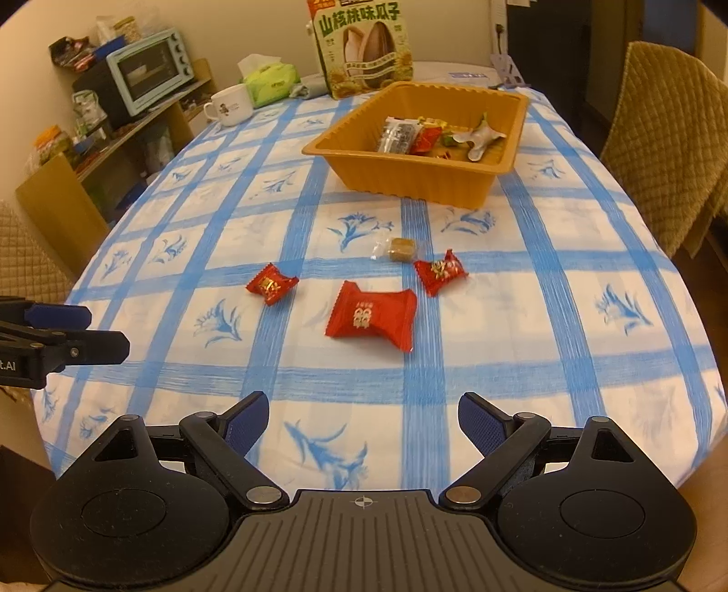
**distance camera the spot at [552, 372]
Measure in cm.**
Measured from the camera, the spot at [552, 372] is 21.2 cm away.

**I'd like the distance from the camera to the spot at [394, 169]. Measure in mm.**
The distance from the camera to the spot at [394, 169] is 315 mm.

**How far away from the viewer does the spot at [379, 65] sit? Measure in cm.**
The spot at [379, 65] has a depth from the camera of 57.9 cm.

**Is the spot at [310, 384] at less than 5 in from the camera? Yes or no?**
No

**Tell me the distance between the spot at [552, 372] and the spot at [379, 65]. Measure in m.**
In the real scene, the spot at [552, 372] and the spot at [379, 65] are separated by 0.682 m, point to point.

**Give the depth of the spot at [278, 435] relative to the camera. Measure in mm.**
Along the camera's viewing axis, the spot at [278, 435] is 218 mm out.

